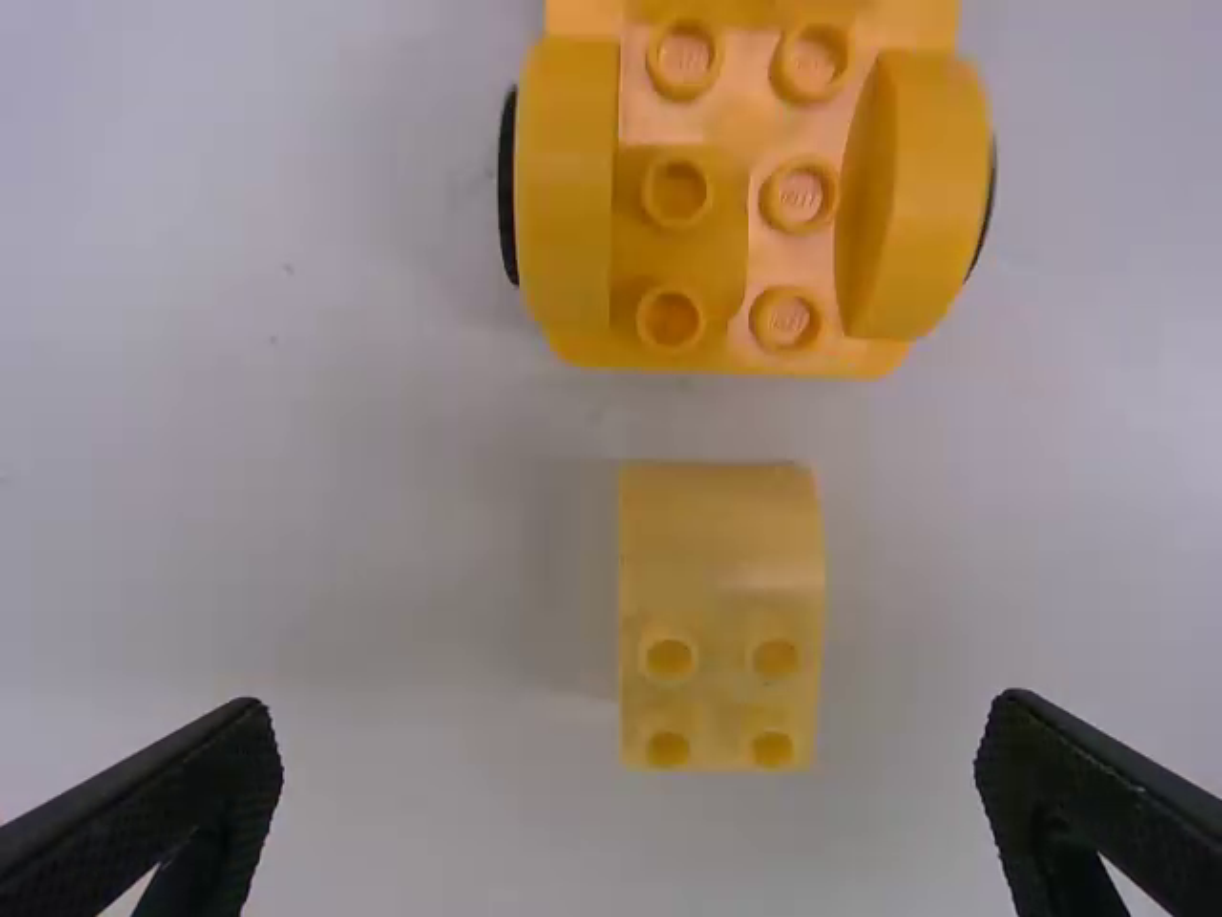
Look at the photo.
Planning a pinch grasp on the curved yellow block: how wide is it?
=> The curved yellow block: about 0.031m.
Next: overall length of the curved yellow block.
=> It measures roughly 0.050m.
